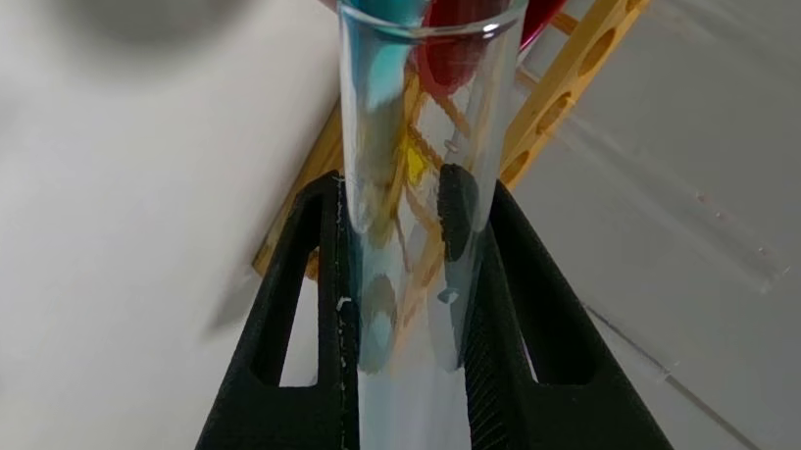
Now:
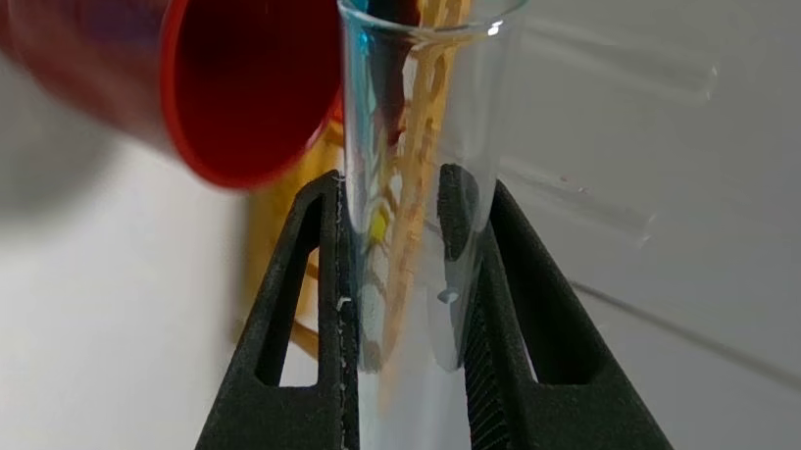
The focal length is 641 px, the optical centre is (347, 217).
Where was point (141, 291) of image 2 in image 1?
[196, 179]
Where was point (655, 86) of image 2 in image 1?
[746, 138]
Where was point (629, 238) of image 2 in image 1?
[662, 280]
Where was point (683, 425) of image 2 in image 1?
out of view
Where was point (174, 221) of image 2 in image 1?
[255, 113]
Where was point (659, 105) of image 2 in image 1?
[742, 158]
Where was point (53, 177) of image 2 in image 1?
[169, 15]
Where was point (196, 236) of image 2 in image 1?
[267, 139]
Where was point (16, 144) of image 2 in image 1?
out of view
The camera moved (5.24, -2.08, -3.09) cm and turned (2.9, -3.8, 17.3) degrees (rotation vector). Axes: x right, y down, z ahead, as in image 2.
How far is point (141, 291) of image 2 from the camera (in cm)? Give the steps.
Match in image 1: (196, 179)
Lens distortion: small
With the camera's turn undone = (196, 179) rotated by (-2.9, 3.8, -17.3) degrees = (240, 251)
Shift in x = 240 - 141 = 99 px
Pixels from centre = 240 - 347 = -107 px
Depth = (focal length * move right - pixels from centre * move ahead) / shift = (641 * 5.24 - (-107) * (-3.09)) / 99 = (3358.84 - 330.63) / 99 = 3028.21 / 99 = 30.6 cm
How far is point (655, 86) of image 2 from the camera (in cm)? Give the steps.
Match in image 1: (746, 138)
Lens distortion: small
With the camera's turn undone = (746, 138) rotated by (-2.9, 3.8, -17.3) degrees = (764, 42)
Shift in x = 764 - 655 = 109 px
Pixels from centre = 764 - 347 = 417 px
Depth = (focal length * move right - pixels from centre * move ahead) / shift = (641 * 5.24 - 417 * (-3.09)) / 109 = (3358.84 - (-1288.53)) / 109 = 4647.37 / 109 = 42.6 cm
